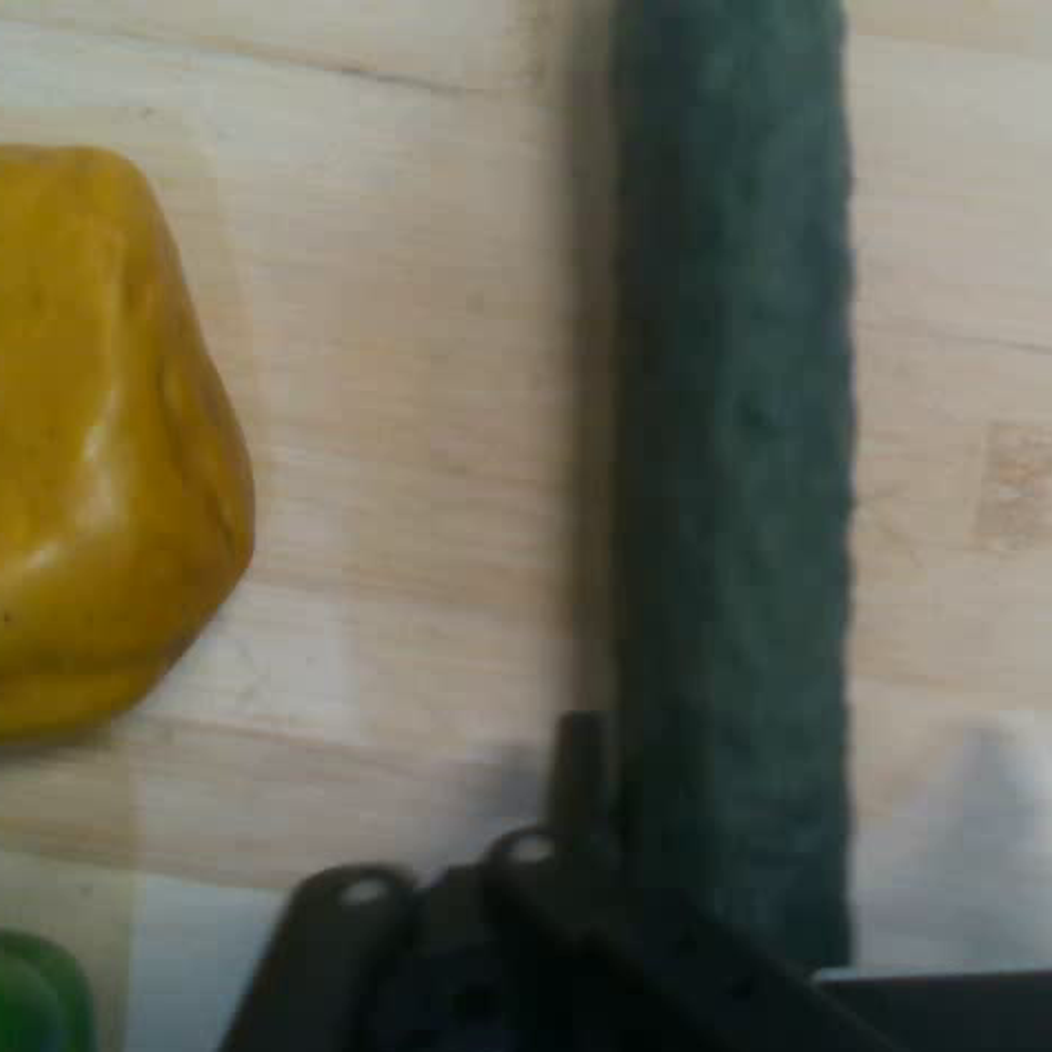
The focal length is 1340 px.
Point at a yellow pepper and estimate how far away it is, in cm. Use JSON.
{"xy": [54, 444], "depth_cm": 17.9}
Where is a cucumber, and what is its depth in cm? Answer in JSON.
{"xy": [735, 444], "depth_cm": 18.7}
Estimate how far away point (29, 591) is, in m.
0.175
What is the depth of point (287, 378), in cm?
23.2
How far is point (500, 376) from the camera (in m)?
0.233
